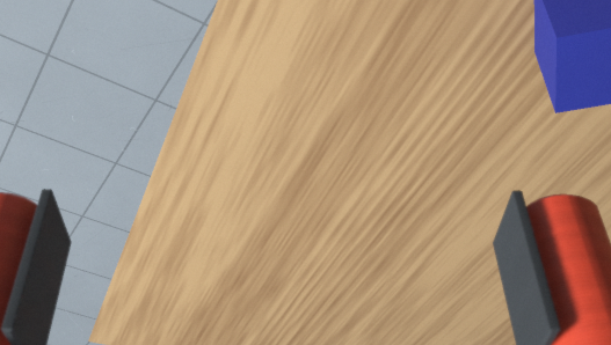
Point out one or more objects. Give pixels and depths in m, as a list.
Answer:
- block (599, 35): 0.249 m

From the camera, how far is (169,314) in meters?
0.455

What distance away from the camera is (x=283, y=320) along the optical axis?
1.511 feet

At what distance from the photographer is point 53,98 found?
320mm

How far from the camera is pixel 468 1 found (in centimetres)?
28.2

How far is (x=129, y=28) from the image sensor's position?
0.956ft

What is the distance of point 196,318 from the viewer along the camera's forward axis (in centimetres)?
46.0

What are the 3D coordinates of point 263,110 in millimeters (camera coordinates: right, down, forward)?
(-19, -28, 325)

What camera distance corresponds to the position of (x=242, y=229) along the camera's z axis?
1.281 feet

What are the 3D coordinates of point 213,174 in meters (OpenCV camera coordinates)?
(-0.045, 0.001, 0.357)

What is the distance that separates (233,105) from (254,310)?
17.4 centimetres

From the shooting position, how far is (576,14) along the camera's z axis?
10.05 inches
